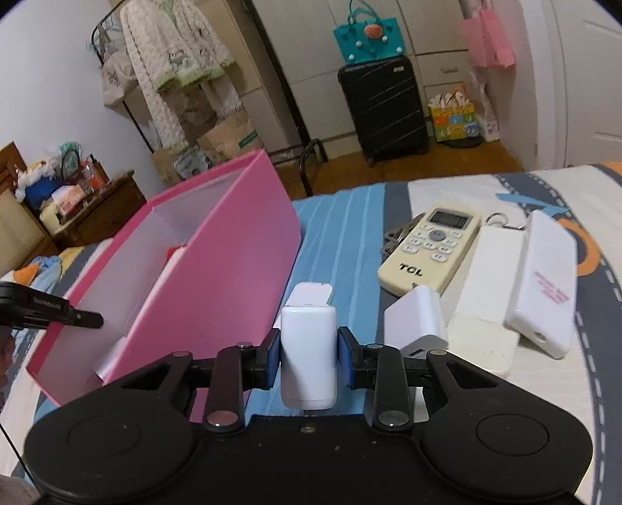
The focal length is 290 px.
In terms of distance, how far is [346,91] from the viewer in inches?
45.42

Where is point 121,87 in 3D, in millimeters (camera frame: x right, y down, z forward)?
(-1059, -1027, 1144)

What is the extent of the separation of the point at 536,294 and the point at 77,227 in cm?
128.7

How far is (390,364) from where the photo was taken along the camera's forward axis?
83mm

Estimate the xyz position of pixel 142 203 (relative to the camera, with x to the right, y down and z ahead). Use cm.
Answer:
(-78.1, -30.8, 117.9)

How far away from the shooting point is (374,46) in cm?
99.3

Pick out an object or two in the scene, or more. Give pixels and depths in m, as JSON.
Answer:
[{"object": "small white rounded case", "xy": [309, 350], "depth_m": 0.123}, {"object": "cream TCL remote", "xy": [432, 249], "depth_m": 0.230}, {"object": "white charger block", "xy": [416, 323], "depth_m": 0.163}, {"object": "long white remote", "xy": [486, 311], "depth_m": 0.168}, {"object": "white power bank", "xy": [544, 288], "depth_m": 0.146}, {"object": "black suitcase", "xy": [385, 113], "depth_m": 1.199}]

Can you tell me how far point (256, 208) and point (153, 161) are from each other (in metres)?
1.689

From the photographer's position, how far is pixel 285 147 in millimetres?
1649

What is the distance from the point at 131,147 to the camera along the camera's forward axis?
1429 mm

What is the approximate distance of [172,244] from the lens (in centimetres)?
39.1

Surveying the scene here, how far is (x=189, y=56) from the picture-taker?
39.85 inches

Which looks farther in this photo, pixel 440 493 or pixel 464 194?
pixel 464 194

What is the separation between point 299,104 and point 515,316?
156.1 centimetres

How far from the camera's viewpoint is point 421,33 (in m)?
1.027

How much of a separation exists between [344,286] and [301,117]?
147.4cm

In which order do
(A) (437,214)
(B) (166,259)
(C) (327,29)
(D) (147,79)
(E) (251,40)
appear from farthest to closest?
(E) (251,40) → (C) (327,29) → (D) (147,79) → (B) (166,259) → (A) (437,214)

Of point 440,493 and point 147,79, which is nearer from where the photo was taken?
point 440,493
